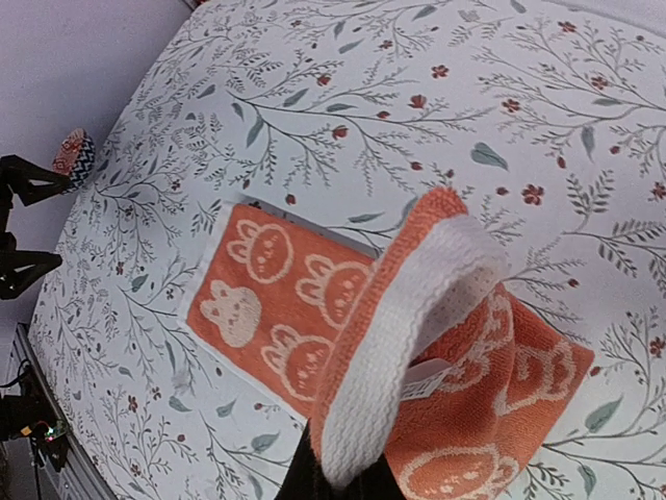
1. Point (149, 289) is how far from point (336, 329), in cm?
about 22.5 centimeters
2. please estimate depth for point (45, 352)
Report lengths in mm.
about 421 millimeters
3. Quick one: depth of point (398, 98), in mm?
about 292 millimeters
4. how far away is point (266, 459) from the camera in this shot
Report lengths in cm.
about 24.5 centimeters
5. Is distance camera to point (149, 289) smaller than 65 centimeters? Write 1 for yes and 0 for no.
1
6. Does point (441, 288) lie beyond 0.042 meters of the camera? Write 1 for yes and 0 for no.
1
